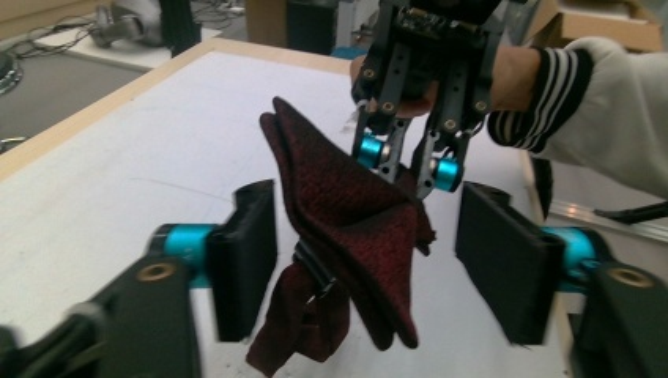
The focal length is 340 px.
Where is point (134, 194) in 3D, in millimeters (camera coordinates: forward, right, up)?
(327, -192, -5)

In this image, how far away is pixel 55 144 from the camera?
39.8cm

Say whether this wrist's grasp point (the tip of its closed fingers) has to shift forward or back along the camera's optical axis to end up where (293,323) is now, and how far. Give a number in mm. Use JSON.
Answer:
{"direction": "forward", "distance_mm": 22}

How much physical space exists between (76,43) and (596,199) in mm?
2927

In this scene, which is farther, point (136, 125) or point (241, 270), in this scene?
point (136, 125)

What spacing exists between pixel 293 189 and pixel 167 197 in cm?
28.2

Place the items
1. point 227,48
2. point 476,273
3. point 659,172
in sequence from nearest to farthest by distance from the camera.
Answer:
point 476,273, point 659,172, point 227,48

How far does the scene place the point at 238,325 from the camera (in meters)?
0.075

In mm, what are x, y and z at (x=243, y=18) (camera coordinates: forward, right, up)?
(2677, -715, 1345)

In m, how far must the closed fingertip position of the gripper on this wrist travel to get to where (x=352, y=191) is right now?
0.023

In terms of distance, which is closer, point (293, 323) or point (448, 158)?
point (293, 323)

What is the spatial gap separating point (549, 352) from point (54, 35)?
2876 millimetres

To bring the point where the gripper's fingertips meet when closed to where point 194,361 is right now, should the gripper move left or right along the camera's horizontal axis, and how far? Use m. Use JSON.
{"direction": "left", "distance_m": 0.029}

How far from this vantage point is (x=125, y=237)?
11.39 inches

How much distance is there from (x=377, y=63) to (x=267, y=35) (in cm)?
231.2

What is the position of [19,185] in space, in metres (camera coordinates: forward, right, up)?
(0.324, -0.301, 0.004)

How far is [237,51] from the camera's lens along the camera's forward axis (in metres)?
0.647

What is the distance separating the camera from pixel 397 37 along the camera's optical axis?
0.187m

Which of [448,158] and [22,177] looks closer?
[448,158]

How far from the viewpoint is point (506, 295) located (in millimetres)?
81

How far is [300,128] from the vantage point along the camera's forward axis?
92 mm

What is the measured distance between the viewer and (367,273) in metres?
0.093

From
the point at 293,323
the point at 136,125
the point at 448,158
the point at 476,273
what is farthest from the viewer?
the point at 136,125

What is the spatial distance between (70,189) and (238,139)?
0.564ft

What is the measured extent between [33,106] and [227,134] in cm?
177.6

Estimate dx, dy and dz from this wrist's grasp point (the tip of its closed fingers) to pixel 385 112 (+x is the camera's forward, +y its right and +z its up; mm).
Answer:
(57, 16, 46)

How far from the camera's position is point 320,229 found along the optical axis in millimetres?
85
